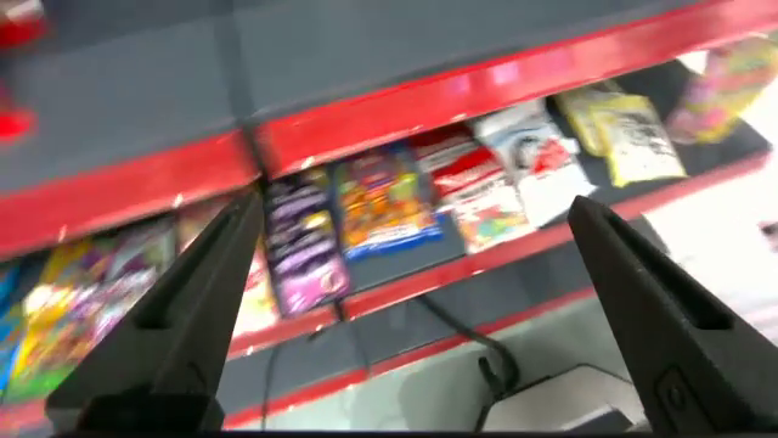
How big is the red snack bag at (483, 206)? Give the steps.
Real span ≈ 16.1 cm
Edges: (459, 158), (501, 241)
Apparent span = √((501 - 459)² + (241 - 158)²) = 93 px
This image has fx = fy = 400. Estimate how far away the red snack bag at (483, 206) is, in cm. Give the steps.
Depth = focal length × real span / apparent span = 400 × 16.1 / 93 = 69.2 cm
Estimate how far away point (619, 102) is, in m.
0.779
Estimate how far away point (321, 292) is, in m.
0.632
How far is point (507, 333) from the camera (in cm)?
109.2
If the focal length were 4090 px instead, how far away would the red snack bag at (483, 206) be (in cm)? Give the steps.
Depth = focal length × real span / apparent span = 4090 × 16.1 / 93 = 708.1 cm
